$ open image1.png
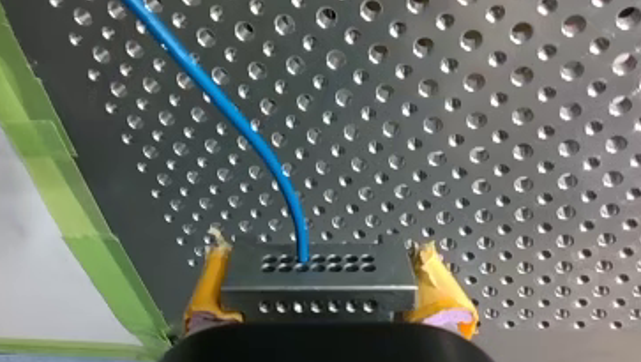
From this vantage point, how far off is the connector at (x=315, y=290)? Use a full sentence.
From the viewpoint of this photo, the connector at (x=315, y=290) is 11.8 centimeters away.
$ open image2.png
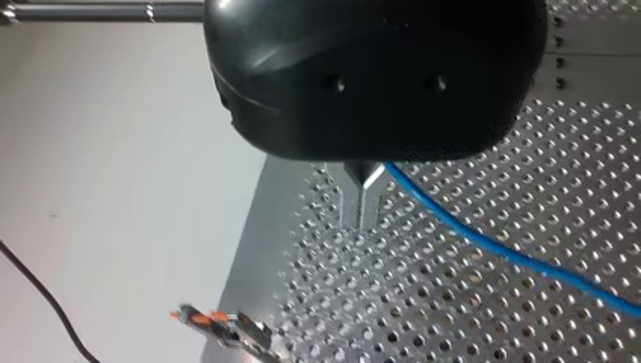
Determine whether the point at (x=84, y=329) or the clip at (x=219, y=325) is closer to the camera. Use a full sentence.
Between the point at (x=84, y=329) and the clip at (x=219, y=325), the one more in the foreground is the clip at (x=219, y=325).
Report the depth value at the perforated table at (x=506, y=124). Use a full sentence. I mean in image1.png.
The perforated table at (x=506, y=124) has a depth from the camera of 25.3 centimeters.
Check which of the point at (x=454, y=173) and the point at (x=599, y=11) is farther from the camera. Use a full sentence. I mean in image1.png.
Between the point at (x=454, y=173) and the point at (x=599, y=11), the more distant from the lens is the point at (x=454, y=173).
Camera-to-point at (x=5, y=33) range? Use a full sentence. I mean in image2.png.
The camera is separated from the point at (x=5, y=33) by 70.2 centimeters.
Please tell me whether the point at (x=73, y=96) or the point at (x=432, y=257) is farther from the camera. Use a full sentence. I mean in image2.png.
Between the point at (x=73, y=96) and the point at (x=432, y=257), the object deeper in the scene is the point at (x=73, y=96).
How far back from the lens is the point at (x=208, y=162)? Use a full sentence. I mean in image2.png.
The distance from the camera to the point at (x=208, y=162) is 50.5 centimeters.
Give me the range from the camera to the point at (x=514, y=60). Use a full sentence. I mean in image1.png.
In camera coordinates, the point at (x=514, y=60) has a depth of 23.3 centimeters.
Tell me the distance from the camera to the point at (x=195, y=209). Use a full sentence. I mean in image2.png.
In camera coordinates, the point at (x=195, y=209) has a depth of 47.5 centimeters.
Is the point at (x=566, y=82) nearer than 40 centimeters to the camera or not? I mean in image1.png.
yes
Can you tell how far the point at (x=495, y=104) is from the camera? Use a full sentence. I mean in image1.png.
The point at (x=495, y=104) sits 24.8 centimeters from the camera.
